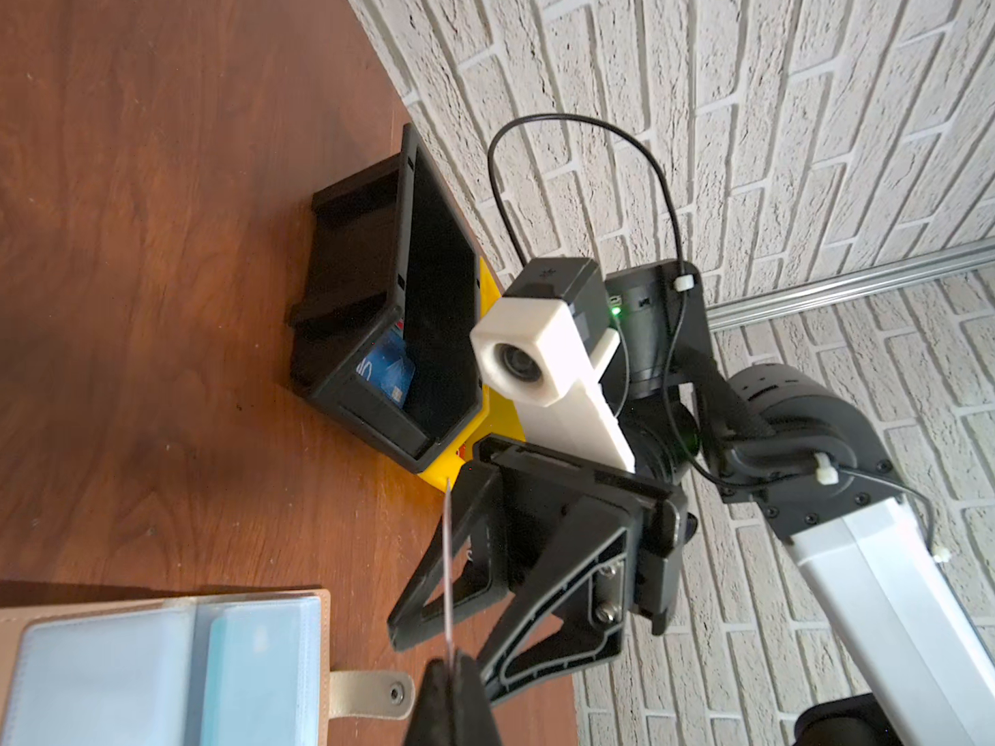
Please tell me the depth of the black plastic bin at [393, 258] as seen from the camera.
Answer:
Depth: 0.25 meters.
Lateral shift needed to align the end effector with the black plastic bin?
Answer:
My estimate is 0.03 meters left.
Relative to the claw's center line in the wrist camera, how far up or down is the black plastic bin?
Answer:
Should be 0.04 meters up.
